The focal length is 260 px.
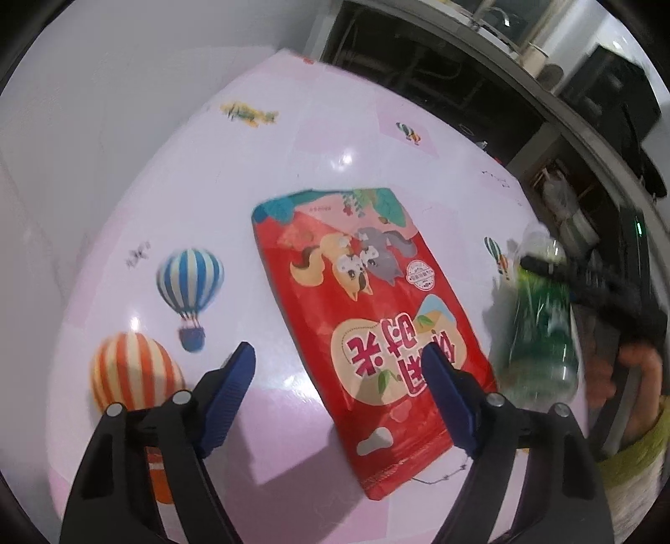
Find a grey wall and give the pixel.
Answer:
(104, 105)

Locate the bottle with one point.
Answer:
[540,335]

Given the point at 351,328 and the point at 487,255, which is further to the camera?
the point at 487,255

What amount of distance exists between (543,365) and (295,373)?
0.637 feet

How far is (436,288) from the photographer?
0.635 ft

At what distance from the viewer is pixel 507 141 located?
1083mm

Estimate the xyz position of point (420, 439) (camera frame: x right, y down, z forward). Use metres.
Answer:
(0.054, 0.099, 0.133)

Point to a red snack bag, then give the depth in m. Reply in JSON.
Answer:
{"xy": [368, 313], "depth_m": 0.161}

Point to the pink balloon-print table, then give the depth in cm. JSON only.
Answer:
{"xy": [251, 188], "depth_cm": 18.1}

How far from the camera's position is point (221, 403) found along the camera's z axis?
74 millimetres

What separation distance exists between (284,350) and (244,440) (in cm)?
5.6

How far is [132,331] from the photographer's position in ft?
0.360

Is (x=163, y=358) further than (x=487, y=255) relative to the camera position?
No

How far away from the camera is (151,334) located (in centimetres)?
11.4

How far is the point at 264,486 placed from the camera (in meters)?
0.099

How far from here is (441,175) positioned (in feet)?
0.965

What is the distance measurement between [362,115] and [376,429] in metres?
0.358

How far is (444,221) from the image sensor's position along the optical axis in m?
0.246

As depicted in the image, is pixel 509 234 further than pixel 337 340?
Yes

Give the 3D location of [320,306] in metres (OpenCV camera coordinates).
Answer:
(-0.009, 0.014, 0.153)

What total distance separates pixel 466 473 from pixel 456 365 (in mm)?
87
